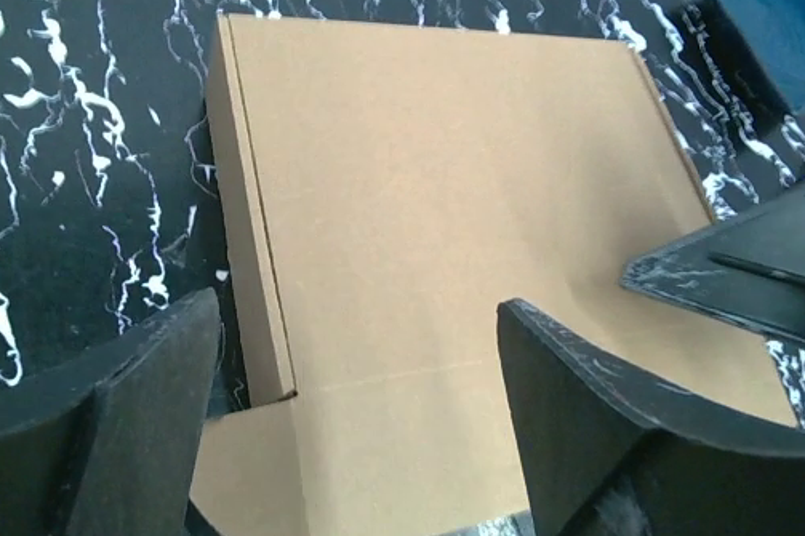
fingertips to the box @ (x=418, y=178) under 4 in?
no
